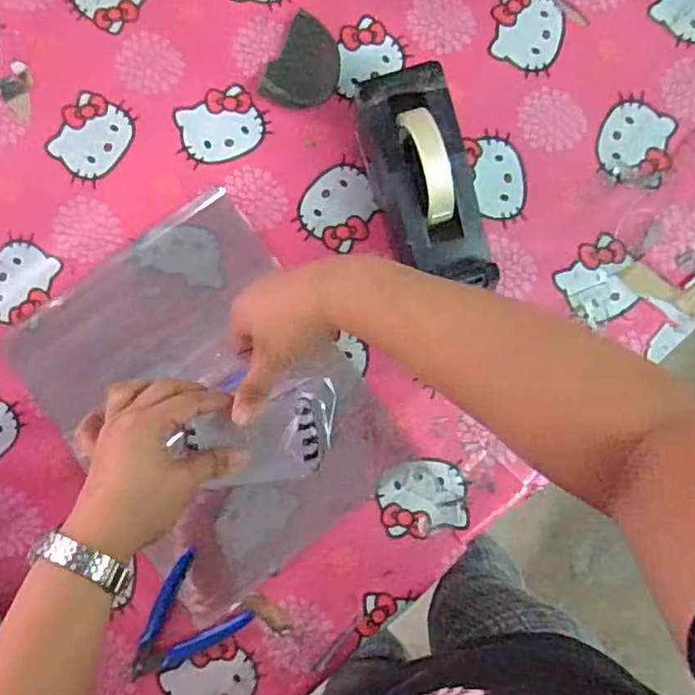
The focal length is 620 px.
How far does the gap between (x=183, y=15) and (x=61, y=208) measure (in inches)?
8.94

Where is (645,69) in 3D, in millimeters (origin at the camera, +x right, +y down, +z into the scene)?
(290, -270, 602)

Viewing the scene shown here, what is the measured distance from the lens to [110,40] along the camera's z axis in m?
0.616

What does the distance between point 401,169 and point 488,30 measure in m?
0.210

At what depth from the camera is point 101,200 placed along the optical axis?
1.977 feet

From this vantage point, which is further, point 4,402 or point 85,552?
point 4,402

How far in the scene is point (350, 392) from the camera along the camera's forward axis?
581mm

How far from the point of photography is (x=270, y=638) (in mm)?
557

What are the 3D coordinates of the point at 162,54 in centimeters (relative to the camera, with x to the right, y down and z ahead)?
(-18.3, -28.9, 61.3)

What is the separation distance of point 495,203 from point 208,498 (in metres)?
0.389

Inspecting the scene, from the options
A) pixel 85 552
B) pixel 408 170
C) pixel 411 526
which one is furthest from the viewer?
pixel 411 526

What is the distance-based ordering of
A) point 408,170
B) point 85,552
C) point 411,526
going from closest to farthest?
point 85,552, point 408,170, point 411,526

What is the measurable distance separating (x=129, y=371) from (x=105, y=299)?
73mm

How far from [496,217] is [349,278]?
0.883 feet

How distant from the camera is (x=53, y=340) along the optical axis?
0.585m

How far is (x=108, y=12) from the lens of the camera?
2.022ft

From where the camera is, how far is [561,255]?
0.589 metres

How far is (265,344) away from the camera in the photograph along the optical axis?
43.7 cm

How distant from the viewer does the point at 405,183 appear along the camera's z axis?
1.704 feet

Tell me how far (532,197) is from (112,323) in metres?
0.417

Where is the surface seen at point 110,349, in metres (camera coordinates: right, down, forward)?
(-0.222, 0.002, 0.585)

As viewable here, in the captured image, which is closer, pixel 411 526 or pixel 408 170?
pixel 408 170
